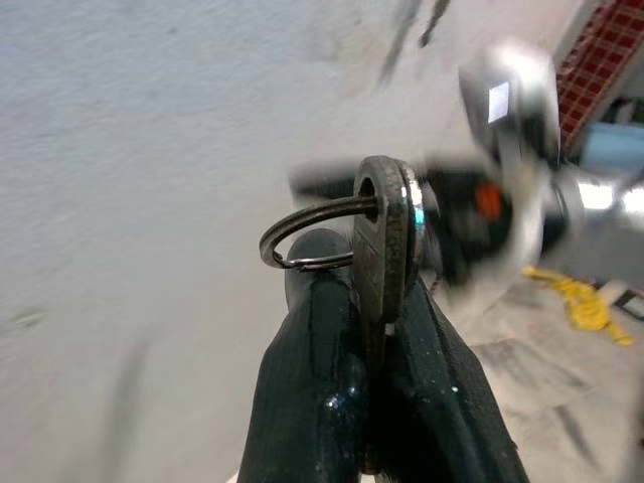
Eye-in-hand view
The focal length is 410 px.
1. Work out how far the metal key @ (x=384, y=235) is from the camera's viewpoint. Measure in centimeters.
6.0 cm.
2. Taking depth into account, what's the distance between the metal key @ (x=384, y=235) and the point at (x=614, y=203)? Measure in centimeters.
20.3 cm.
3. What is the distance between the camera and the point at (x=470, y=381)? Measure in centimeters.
6.2 cm.
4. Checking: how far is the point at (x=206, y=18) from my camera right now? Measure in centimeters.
20.9 cm.
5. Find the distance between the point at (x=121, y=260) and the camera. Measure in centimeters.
25.8 cm.
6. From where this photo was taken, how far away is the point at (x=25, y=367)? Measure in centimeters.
25.2 cm.
